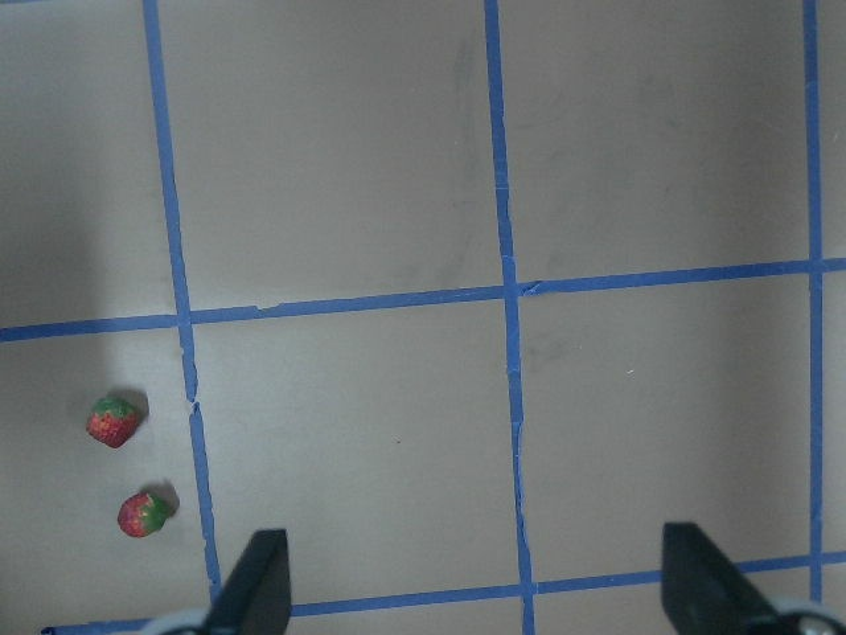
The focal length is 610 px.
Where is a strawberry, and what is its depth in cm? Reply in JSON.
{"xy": [113, 422], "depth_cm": 43.1}
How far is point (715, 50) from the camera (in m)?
0.45
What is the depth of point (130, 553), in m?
0.47
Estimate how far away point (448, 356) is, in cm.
46.4
